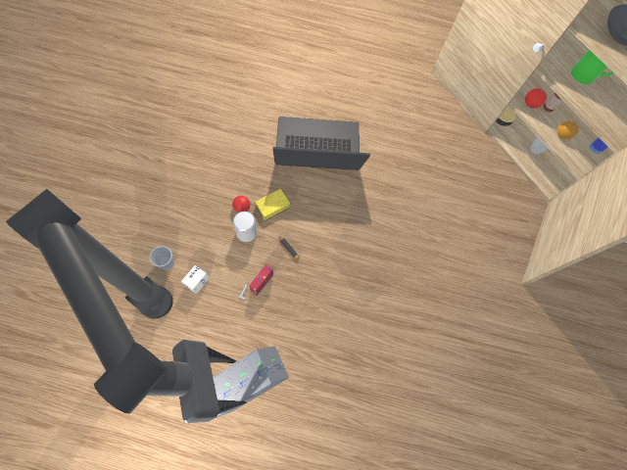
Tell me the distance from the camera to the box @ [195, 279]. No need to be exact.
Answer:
1.3 m
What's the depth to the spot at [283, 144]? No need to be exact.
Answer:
1.6 m
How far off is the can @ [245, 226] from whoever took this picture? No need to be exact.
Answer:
1.3 m
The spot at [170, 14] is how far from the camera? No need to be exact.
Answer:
1.8 m
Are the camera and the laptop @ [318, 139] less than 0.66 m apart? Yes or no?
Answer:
No
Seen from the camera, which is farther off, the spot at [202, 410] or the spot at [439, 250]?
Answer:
The spot at [439, 250]
